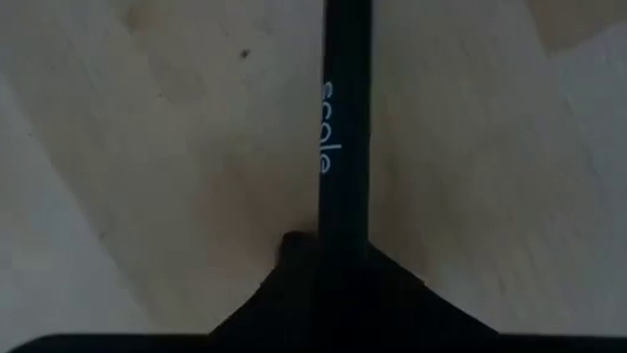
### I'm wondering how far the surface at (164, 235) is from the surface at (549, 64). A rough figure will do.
Roughly 10 centimetres.

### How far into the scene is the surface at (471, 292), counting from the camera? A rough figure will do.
Its depth is about 10 centimetres.

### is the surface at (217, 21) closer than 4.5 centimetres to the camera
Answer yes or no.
no

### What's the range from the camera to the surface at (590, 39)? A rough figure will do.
I'd say 8 centimetres.

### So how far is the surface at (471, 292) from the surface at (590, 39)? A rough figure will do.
6 centimetres or so.

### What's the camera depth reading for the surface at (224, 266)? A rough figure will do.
Somewhere near 11 centimetres.

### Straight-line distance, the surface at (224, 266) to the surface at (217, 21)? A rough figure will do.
About 6 centimetres, straight-line.

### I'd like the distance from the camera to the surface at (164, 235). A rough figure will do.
About 11 centimetres from the camera.

